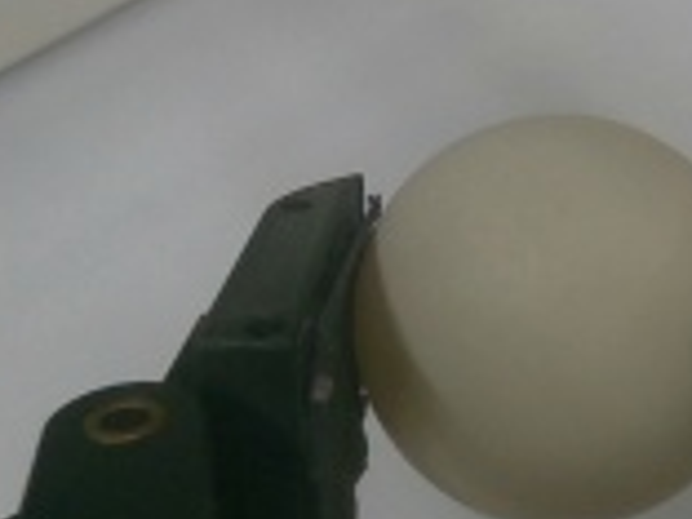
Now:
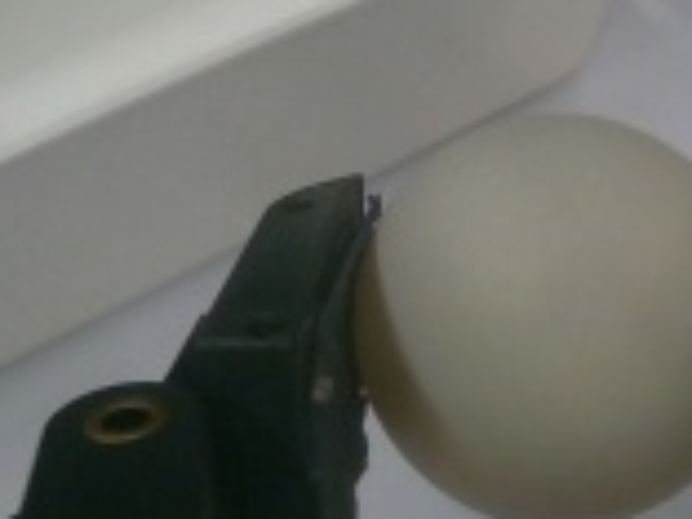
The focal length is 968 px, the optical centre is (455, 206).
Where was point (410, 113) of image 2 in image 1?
out of view
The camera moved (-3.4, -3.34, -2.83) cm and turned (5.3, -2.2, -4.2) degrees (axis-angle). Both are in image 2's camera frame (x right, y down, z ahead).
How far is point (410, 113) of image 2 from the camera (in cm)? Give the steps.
Same point in image 1: out of view, so can't triangulate
Depth ≈ 27.6 cm
